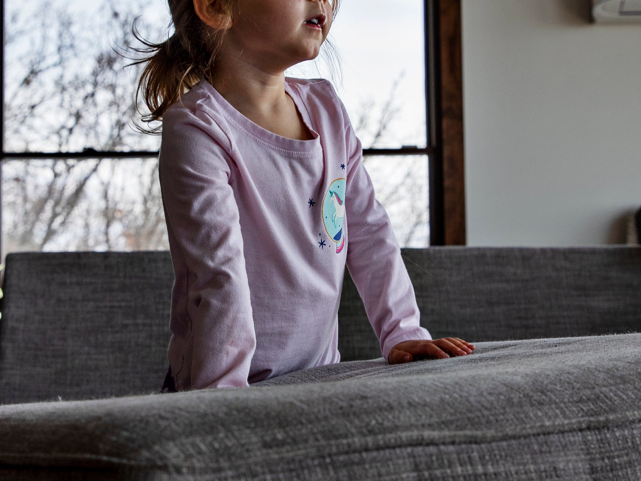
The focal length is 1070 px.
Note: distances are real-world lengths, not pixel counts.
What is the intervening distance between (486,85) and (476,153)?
0.98 feet

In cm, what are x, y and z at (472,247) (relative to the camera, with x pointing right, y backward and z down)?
(27, -193, 1)

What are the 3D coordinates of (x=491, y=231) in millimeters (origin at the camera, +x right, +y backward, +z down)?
(730, -4637, -38)

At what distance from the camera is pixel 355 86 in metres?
4.73

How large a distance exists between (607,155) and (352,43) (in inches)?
47.3

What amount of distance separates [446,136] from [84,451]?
4.26m

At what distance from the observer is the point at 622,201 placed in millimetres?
4647

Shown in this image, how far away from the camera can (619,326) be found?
6.08 ft

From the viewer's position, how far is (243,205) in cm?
139

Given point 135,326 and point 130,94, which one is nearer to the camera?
point 135,326

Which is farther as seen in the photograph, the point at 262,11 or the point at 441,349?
the point at 262,11

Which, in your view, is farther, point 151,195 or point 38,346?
point 151,195

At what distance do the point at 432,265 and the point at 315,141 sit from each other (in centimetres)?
43

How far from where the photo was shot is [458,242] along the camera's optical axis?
15.1 ft

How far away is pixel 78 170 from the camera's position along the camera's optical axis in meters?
4.62

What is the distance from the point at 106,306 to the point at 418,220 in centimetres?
310

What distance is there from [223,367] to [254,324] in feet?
0.44

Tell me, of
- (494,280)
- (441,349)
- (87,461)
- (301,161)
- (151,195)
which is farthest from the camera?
(151,195)

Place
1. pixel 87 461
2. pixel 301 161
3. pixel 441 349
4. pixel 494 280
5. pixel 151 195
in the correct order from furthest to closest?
pixel 151 195
pixel 494 280
pixel 301 161
pixel 441 349
pixel 87 461

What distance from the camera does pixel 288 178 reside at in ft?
4.67

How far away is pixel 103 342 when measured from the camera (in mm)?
1666

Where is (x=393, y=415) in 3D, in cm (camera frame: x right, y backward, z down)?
(3, -51, 8)

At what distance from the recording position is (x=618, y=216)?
465 cm
